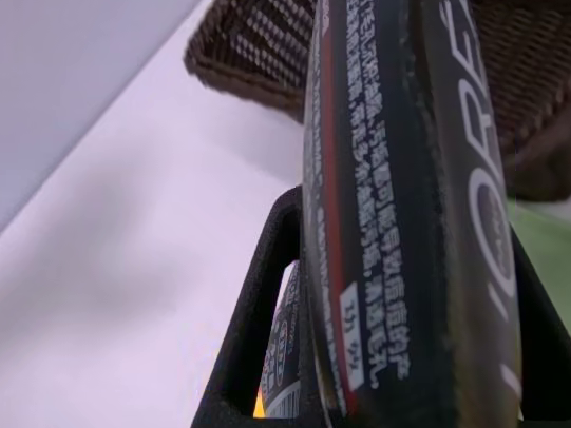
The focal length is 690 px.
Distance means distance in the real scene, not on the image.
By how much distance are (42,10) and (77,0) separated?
0.035 meters

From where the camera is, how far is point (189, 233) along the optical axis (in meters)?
0.544

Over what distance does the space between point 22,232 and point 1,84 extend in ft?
0.466

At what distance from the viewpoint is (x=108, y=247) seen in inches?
23.27

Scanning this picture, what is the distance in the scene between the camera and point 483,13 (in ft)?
1.579

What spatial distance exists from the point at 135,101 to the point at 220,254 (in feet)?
0.875

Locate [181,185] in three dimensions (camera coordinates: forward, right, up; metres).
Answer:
(0.586, -0.087, 0.024)

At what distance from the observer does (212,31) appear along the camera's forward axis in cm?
48.6

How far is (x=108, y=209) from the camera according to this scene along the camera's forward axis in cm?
62.5

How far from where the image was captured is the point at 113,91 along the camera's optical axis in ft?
2.366

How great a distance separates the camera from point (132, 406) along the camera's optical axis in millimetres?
471

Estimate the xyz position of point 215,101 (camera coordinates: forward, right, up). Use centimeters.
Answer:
(62.9, -6.2, 10.1)

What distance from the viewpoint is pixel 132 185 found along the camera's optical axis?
0.626 metres

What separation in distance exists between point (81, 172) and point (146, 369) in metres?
0.272

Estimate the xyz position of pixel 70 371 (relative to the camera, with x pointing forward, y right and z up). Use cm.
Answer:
(52.7, -16.4, -12.1)

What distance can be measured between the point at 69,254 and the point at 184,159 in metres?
0.134

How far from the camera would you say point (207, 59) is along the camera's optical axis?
1.522 ft

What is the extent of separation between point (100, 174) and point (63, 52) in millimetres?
124
